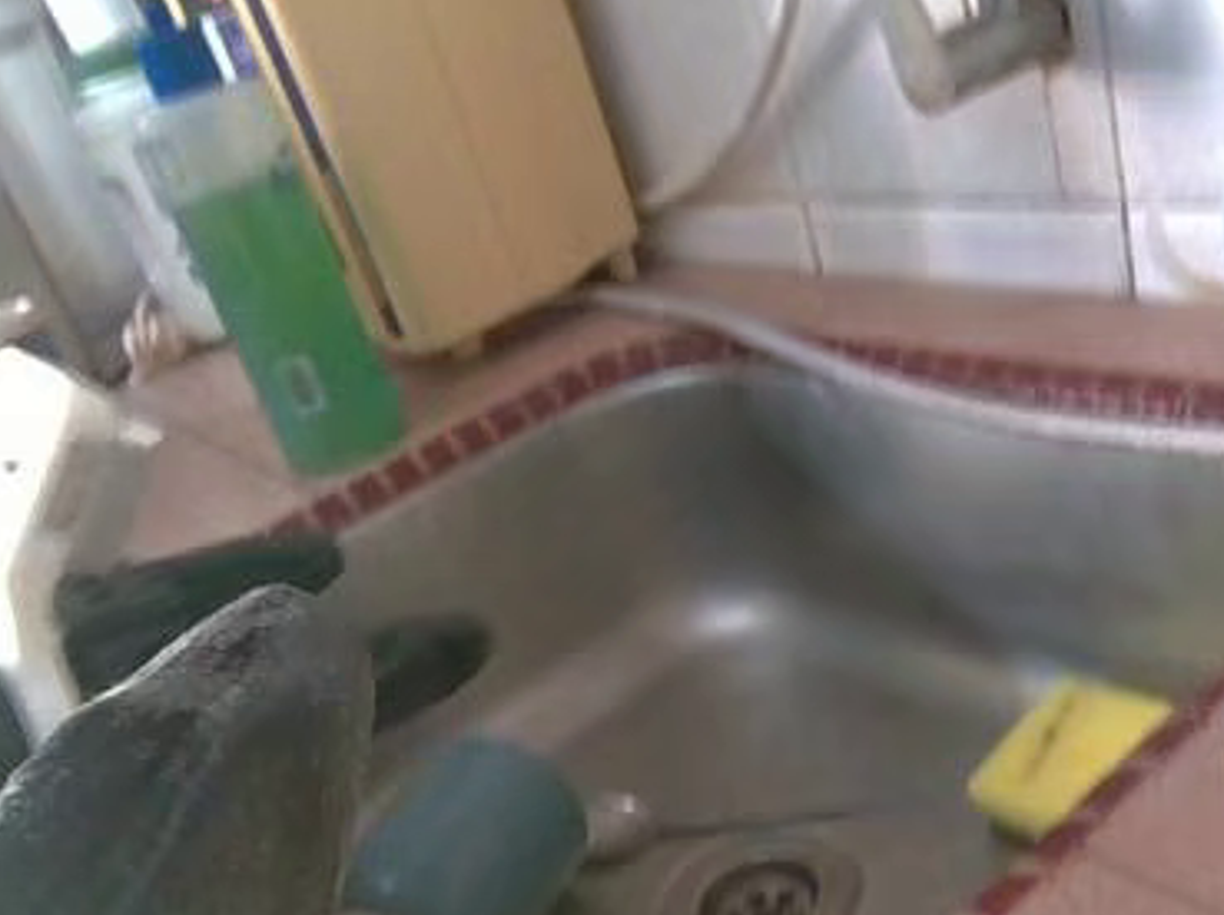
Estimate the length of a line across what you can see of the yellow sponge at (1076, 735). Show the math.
True size ≈ 7.2 cm
Endpoints: (993, 819), (1122, 690)
Apparent size = sqrt((1122 - 993)^2 + (819 - 690)^2) = 182 px
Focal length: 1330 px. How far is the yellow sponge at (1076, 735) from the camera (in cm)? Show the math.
Depth = focal length * true size / apparent size = 1330 * 7.2 / 182 = 52.6 cm
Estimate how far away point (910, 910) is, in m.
0.512
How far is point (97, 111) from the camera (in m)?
0.878
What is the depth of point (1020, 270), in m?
0.589
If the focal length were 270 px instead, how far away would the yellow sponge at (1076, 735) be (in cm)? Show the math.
Depth = focal length * true size / apparent size = 270 * 7.2 / 182 = 10.7 cm
